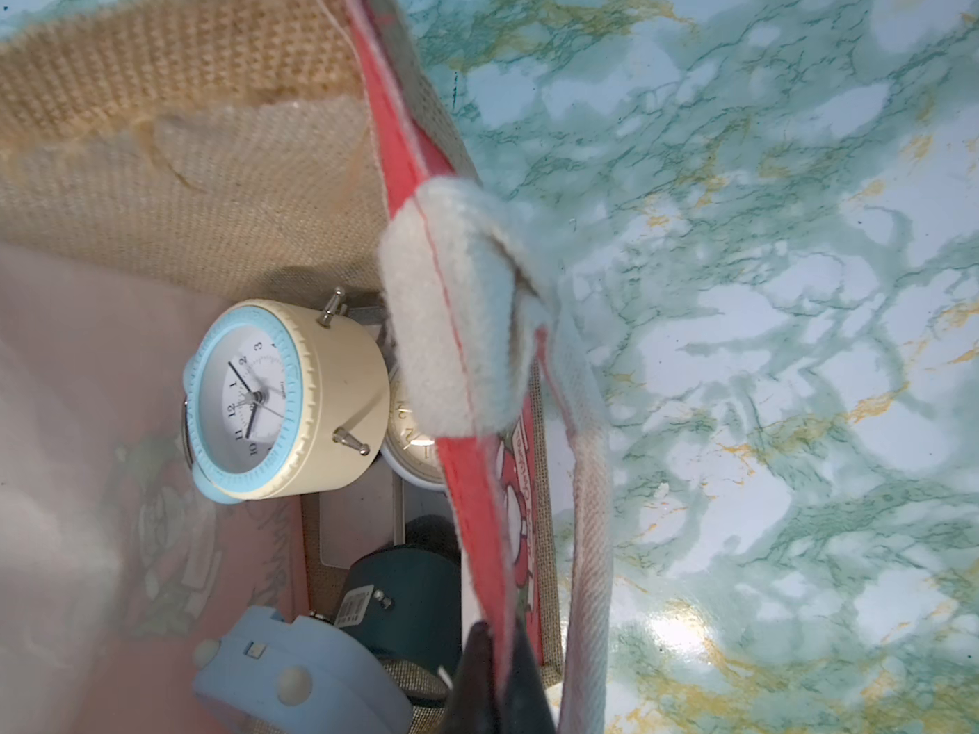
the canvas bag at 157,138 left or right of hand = Left.
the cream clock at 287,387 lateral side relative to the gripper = Left.
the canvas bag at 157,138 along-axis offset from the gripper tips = 0.05 m.
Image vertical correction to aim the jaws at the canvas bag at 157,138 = Up.
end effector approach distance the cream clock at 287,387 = 0.10 m.
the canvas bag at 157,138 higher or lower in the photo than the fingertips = Higher.
